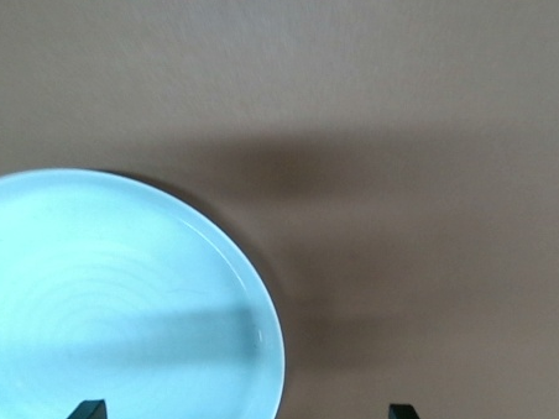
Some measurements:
I want to know how far point (379, 100) is from the camera.
21.7 centimeters
Is point (495, 414) less than 50 centimeters away from where the picture was taken?
yep
Point (200, 194) is how far from the camera?
22.4 centimeters
